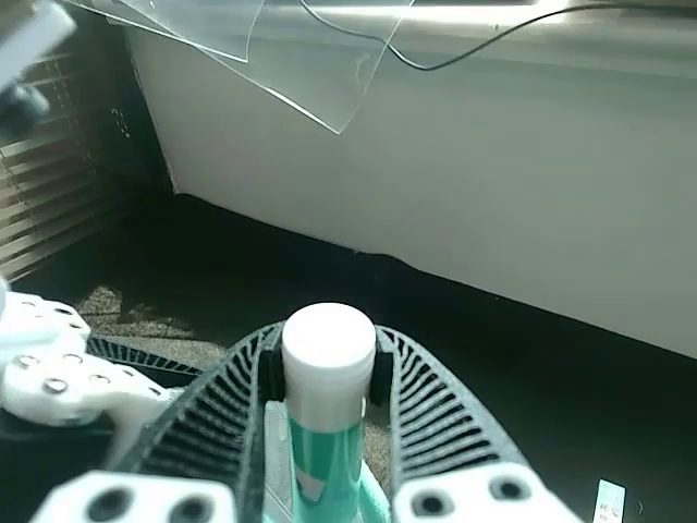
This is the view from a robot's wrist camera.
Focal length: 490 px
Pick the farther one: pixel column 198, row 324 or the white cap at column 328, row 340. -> Pixel column 198, row 324
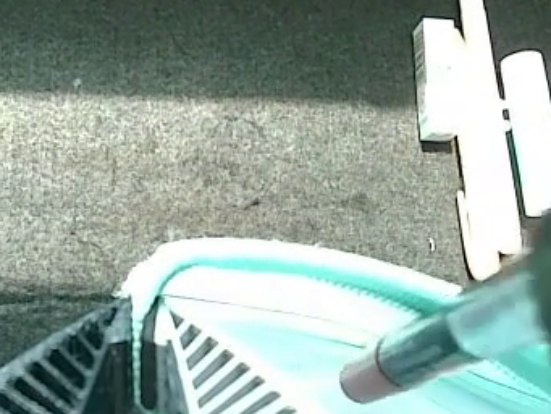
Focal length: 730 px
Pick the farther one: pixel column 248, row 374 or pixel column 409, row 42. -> Pixel column 409, row 42
